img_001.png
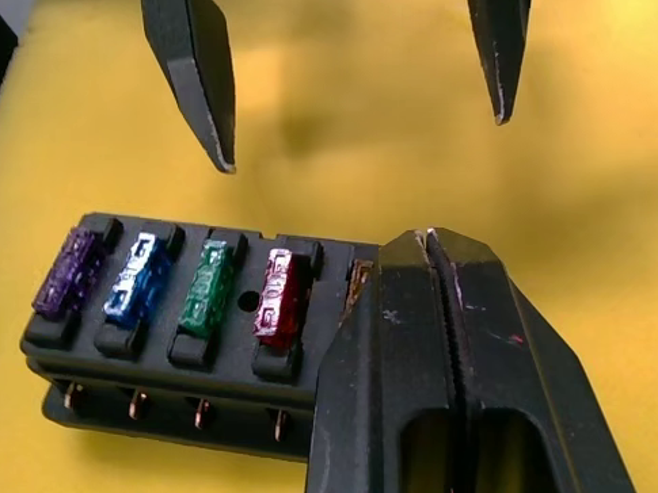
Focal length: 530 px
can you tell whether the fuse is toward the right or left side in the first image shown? left
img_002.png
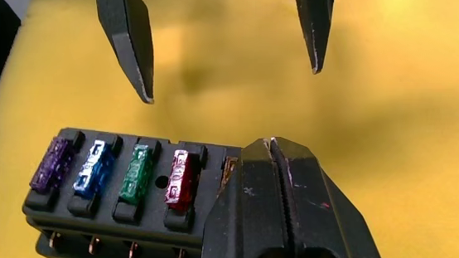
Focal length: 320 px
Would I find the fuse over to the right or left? left
